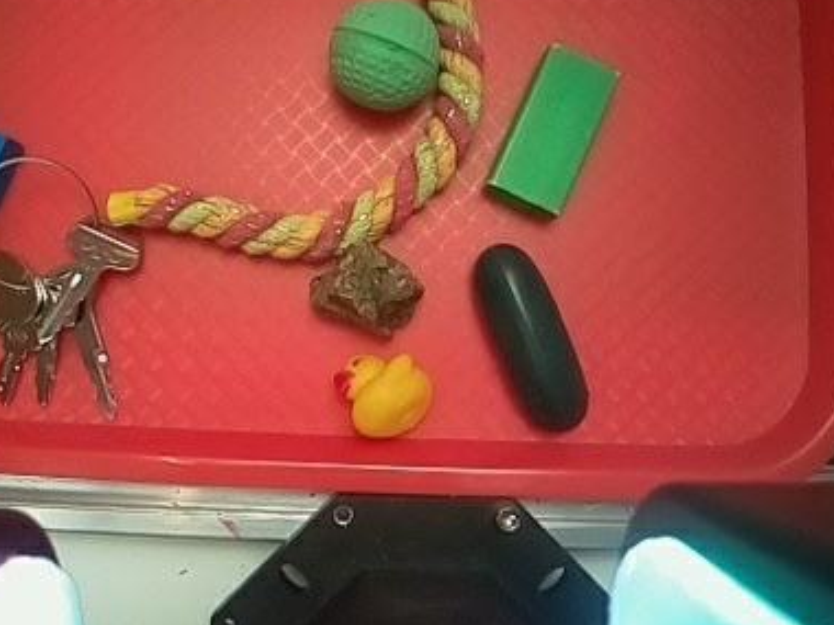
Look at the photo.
Q1. After rotating the image a quarter turn to the right, would the smooth green block at [556, 130] sit below or above the green ball? Return JSON.
A1. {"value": "below"}

Q2. From the camera, which is not to the right of the other, the green ball or the smooth green block at [556, 130]? Return JSON.
A2. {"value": "the green ball"}

